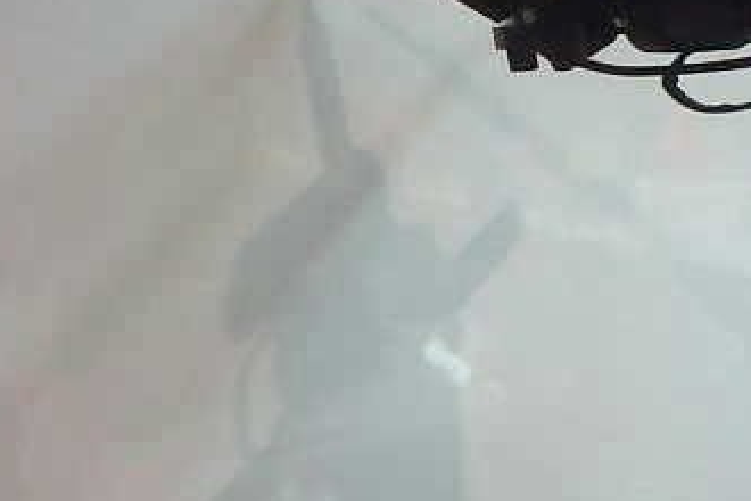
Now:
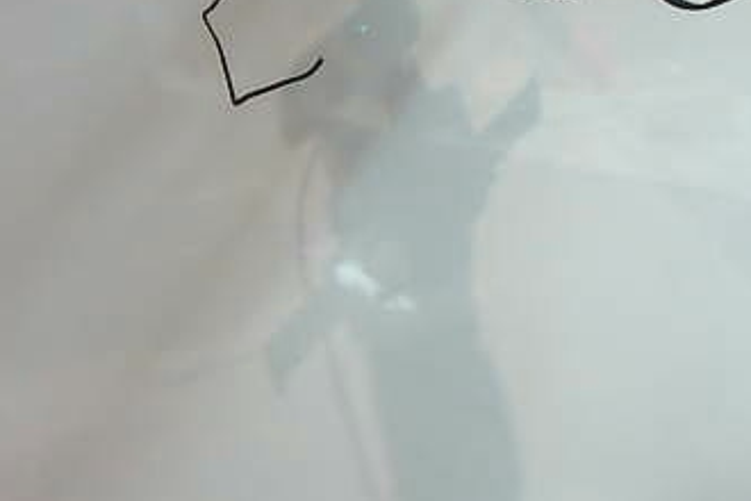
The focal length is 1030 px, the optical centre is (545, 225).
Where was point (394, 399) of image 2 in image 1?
[481, 489]
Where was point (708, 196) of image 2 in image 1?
out of view
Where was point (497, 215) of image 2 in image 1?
[589, 308]
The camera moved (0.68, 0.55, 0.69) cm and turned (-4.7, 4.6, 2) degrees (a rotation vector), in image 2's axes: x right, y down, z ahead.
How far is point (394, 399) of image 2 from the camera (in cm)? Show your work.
In image 1: (481, 489)
Lens distortion: small
Corrected for the turn = (481, 489) rotated by (4.7, -4.6, -2) degrees = (407, 406)
Parallax in x = 407 - 394 = 13 px
Pixels from centre = 407 - 545 = -138 px
Depth = (focal length * move right - pixels from centre * move ahead) / parallax = (1030 * 0.68 - (-138) * 0.69) / 13 = (700.4 - (-95.22)) / 13 = 795.62 / 13 = 61.2 cm
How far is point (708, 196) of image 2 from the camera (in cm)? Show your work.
In image 1: out of view, so can't triangulate
Depth by eye ~ 73.6 cm
